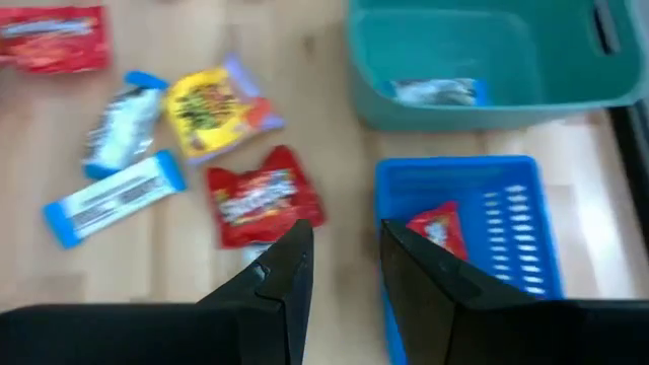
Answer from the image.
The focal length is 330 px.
Is it the spot at pixel x=176, y=235 or the spot at pixel x=617, y=171 that's closer to the camera?
The spot at pixel x=176, y=235.
Let me know the depth of the spot at pixel x=147, y=20. A rough figure will do.
28cm.
At what distance from the camera does the spot at pixel x=226, y=92 appear? A rough figure will do.
25cm.
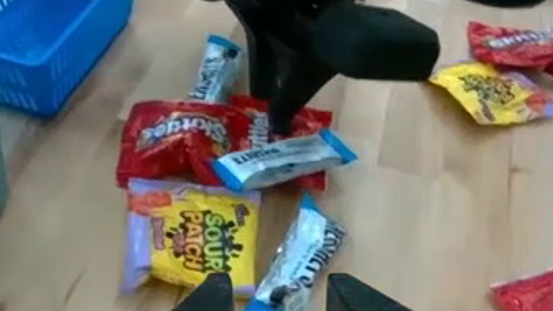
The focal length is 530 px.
Is it the spot at pixel x=430, y=162 or the spot at pixel x=456, y=30 that's closer to the camera?
The spot at pixel x=430, y=162.
Let me know the depth of the spot at pixel x=193, y=50. A rough figure will do.
41cm.
At what distance from the camera does the spot at pixel x=501, y=255 appear? A rough figure will do.
32cm.
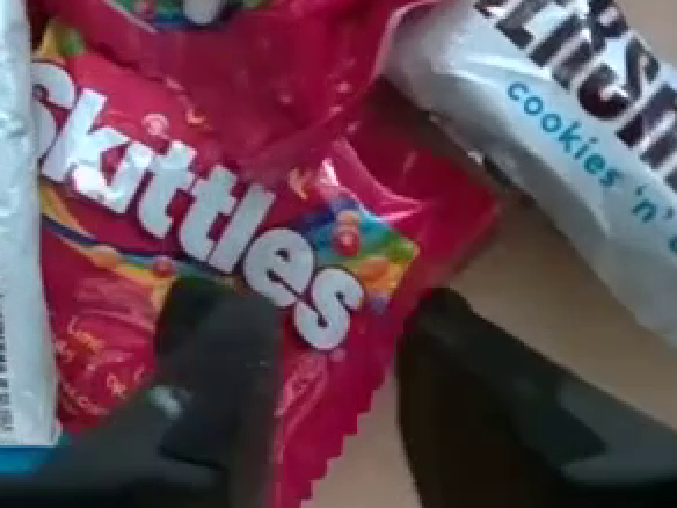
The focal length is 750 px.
Let me know the depth of the spot at pixel x=209, y=49. A rough figure will do.
9cm.
At what distance from the camera does the spot at pixel x=216, y=133 appear? A rough figure will do.
9cm.
